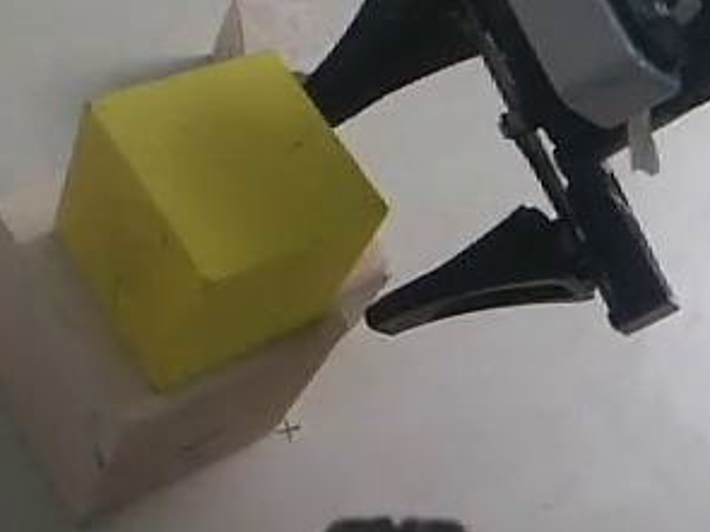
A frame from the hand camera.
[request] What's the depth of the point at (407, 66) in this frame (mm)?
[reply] Roughly 341 millimetres from the viewpoint.
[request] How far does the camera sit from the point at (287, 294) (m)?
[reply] Roughly 0.321 metres.
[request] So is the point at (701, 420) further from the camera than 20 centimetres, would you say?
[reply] yes
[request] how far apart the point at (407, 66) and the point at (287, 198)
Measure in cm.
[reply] My estimate is 6.3 centimetres.
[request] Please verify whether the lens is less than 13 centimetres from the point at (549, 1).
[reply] no
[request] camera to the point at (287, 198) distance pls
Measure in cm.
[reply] 30.4 centimetres.
